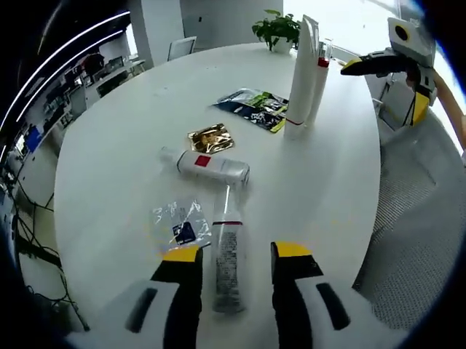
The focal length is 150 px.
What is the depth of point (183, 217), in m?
0.164
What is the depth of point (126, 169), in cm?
21.0
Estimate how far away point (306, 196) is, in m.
0.172
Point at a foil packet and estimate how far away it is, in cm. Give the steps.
Pixel: (212, 139)
Edges: (191, 146), (229, 134)
Size in the image = √((229 − 191)² + (146 − 134)²) = 40 px
Physical size ≈ 6.3 cm
Depth = focal length × physical size ÷ size in the image = 150 × 6.3 ÷ 40 = 23.6 cm
